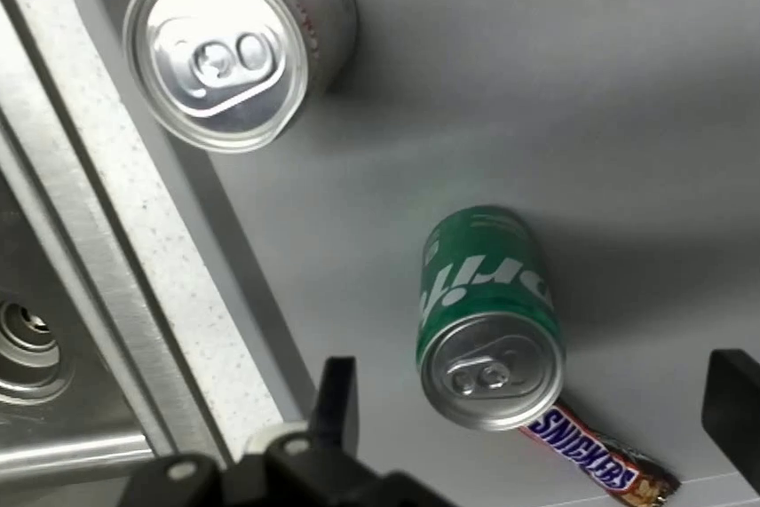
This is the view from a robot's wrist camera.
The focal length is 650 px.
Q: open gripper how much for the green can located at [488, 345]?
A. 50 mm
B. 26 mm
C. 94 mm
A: A.
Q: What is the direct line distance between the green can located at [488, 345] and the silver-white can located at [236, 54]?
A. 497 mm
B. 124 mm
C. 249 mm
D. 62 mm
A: B.
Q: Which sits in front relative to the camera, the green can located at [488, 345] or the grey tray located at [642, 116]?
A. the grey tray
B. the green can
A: B.
